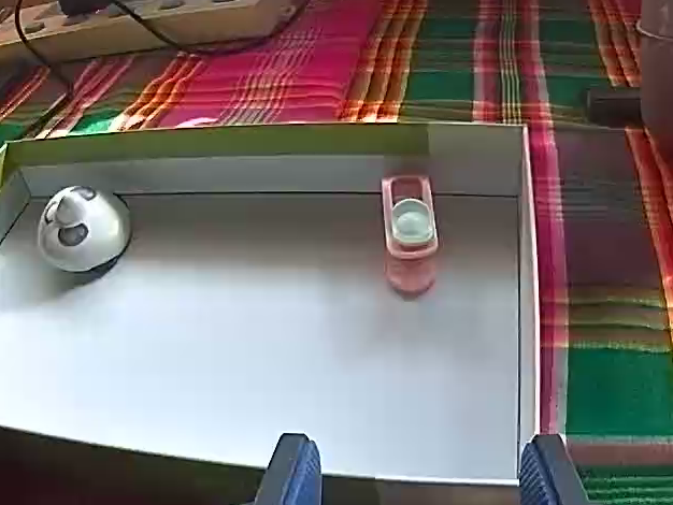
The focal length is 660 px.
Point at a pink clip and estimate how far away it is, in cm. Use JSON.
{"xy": [409, 214], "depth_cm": 23.0}
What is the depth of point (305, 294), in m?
0.237
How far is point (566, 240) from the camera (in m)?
0.253
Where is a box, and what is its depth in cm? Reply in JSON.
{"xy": [247, 316], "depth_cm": 23.1}
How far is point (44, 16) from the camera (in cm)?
43.4
